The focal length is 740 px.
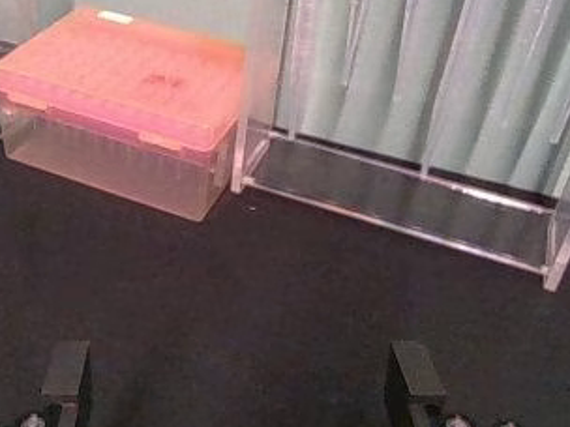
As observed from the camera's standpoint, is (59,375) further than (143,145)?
No

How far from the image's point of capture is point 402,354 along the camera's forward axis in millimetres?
165

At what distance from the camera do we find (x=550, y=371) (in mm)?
303

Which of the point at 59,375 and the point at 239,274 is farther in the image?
the point at 239,274

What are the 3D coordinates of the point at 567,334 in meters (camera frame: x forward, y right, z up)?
(0.320, 0.114, -0.048)

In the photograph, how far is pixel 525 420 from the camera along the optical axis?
283 millimetres

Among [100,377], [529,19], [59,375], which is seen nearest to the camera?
[59,375]

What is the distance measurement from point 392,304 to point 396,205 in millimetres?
70

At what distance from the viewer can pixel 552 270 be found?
33.8 cm

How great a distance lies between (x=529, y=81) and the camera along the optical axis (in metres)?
0.359

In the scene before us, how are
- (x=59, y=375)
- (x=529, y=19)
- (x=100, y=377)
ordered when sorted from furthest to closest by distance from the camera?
1. (x=529, y=19)
2. (x=100, y=377)
3. (x=59, y=375)

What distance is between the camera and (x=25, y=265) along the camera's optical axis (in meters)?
0.308

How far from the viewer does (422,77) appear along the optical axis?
374 millimetres

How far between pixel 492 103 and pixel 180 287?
0.587 feet

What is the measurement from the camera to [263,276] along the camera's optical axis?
323mm

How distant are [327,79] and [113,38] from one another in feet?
0.373

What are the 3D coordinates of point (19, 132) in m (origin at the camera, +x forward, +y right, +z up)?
(0.349, -0.130, 0.040)

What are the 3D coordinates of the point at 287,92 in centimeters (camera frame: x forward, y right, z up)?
(39.2, 0.1, 6.5)

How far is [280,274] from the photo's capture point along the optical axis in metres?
0.326

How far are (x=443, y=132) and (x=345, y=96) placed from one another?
53 millimetres

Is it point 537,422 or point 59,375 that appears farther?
point 537,422

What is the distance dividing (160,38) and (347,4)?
0.097 m
